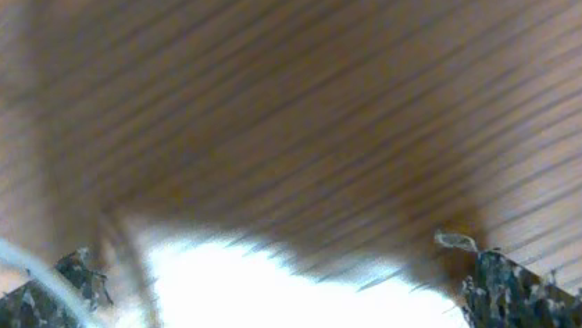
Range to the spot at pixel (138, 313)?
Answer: 107 mm
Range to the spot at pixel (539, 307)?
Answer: 77 mm
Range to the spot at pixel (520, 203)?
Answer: 97 mm
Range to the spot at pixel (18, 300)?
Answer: 73 mm
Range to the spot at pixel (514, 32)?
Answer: 86 mm
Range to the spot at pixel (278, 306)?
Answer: 106 mm
